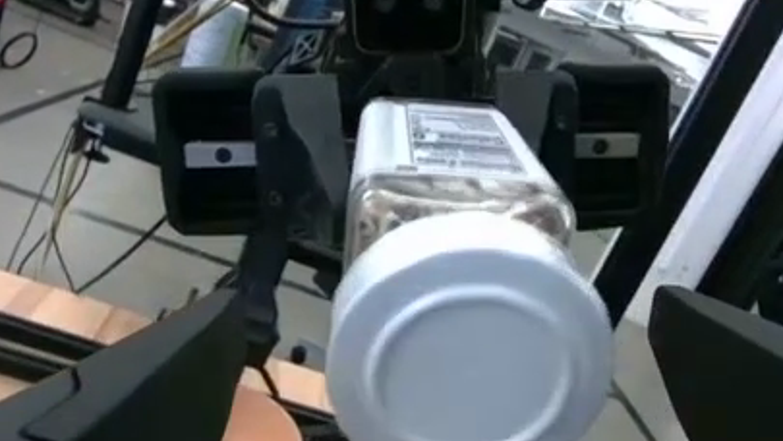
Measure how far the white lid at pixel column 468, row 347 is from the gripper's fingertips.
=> Roughly 0.017 m.
